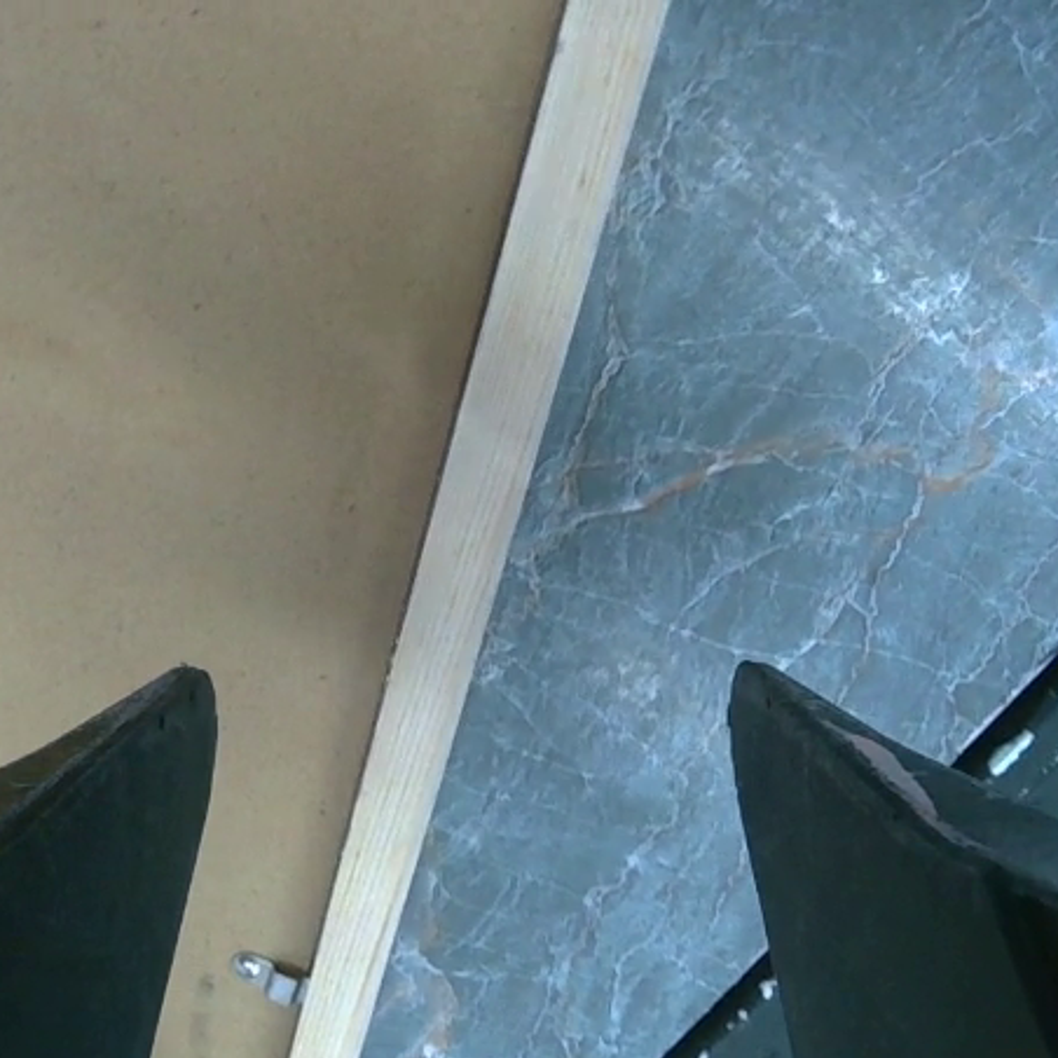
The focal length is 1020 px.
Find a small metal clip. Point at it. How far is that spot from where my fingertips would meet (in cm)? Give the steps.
Where the fingertips would meet: at (468, 692), depth ≈ 14.9 cm
Small metal clip: at (282, 981), depth ≈ 23.9 cm
Ahead = object depth - fingertip depth = 23.9 - 14.9 = 9.0 cm
Right of the fingertips ≈ -4.5 cm
Down from the fingertips ≈ 8.0 cm
Straight-line distance = √(ahead² + right² + down²) = √(9.0² + (-4.5)² + 8.0²) = 12.9 cm
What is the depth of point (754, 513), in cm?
19.6
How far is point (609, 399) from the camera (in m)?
0.193
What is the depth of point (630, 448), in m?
0.195
